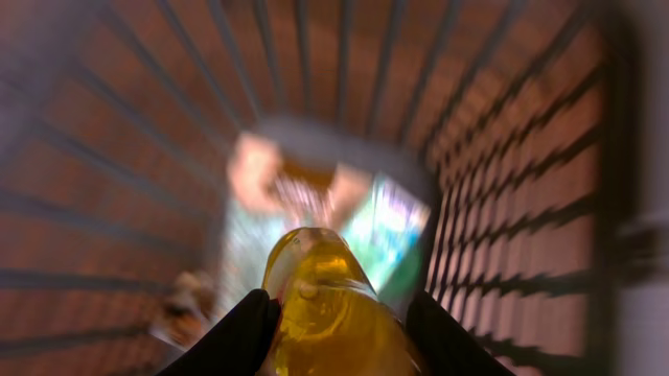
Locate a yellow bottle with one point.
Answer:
(319,265)

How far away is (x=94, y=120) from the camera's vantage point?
0.193 metres

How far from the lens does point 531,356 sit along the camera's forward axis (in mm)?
168

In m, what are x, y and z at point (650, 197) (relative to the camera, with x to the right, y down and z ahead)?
(0.119, 0.003, 0.127)

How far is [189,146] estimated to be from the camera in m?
0.291

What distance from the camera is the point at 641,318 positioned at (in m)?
0.120

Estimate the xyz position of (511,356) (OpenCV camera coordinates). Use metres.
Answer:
(0.095, 0.091, 0.182)

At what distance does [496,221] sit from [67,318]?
11.34 inches

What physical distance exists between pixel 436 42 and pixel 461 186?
13.3 centimetres

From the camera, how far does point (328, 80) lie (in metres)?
0.323

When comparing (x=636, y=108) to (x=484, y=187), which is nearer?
(x=636, y=108)

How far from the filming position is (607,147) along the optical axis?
0.156m

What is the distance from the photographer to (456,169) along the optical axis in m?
0.331

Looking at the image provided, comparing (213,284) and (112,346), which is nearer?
(112,346)

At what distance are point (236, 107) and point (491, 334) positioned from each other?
0.295 metres

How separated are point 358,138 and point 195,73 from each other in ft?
0.625

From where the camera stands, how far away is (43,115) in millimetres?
164

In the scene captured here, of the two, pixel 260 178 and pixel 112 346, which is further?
pixel 260 178
